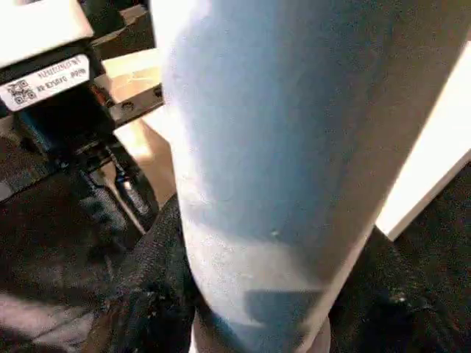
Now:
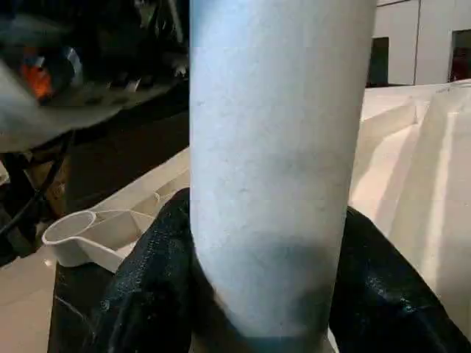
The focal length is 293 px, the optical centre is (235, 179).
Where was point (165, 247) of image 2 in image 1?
on the gripper
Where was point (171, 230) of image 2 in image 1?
on the gripper
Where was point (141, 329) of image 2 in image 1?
on the gripper
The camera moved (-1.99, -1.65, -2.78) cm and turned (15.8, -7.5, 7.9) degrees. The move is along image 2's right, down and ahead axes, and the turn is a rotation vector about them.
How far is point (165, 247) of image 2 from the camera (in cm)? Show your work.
Same point in image 1: it moves with the camera, so can't triangulate
Depth by eye ≈ 7.2 cm
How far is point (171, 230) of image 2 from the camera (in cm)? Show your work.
Same point in image 1: it moves with the camera, so can't triangulate
Depth by eye ≈ 7.6 cm
